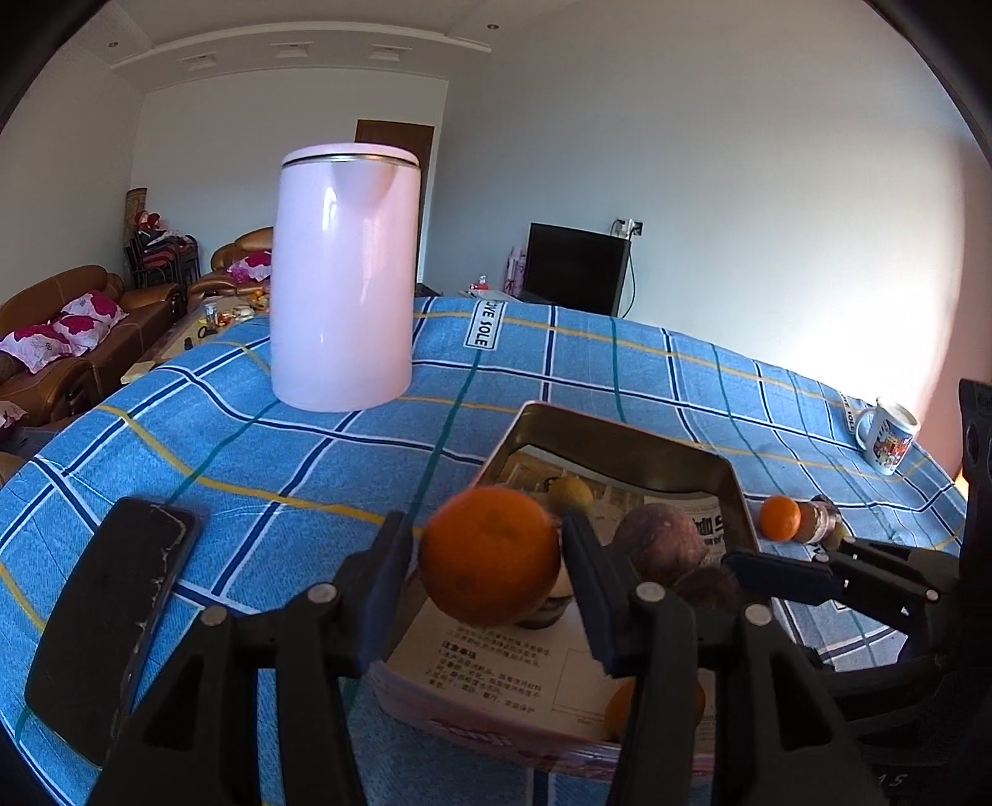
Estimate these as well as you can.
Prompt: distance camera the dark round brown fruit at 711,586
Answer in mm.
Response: approximately 108 millimeters

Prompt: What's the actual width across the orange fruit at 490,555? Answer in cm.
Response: approximately 4.1 centimeters

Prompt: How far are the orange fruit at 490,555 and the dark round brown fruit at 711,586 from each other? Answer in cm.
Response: approximately 8.2 centimeters

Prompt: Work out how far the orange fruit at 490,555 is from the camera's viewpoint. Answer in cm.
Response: approximately 10.0 centimeters

